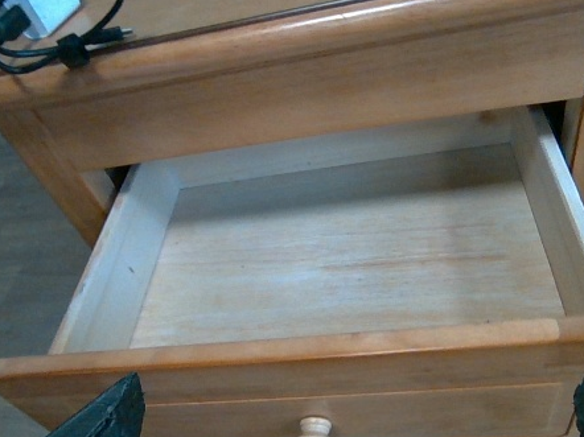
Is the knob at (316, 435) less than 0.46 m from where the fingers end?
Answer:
Yes.
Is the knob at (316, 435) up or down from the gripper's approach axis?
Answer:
Down.
